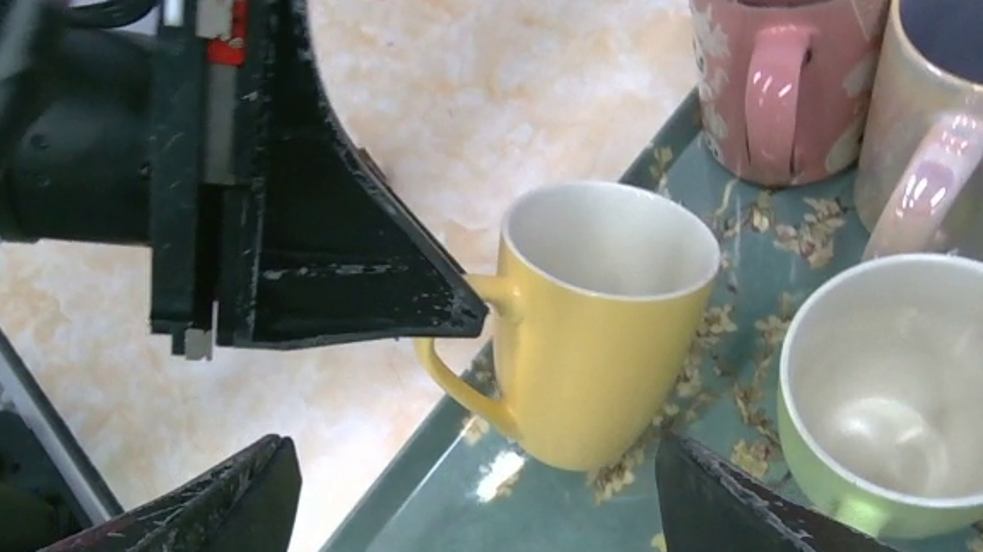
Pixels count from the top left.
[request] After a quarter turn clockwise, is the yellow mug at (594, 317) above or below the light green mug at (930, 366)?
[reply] Above
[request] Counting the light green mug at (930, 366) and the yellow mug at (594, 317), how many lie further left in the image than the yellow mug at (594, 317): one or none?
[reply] None
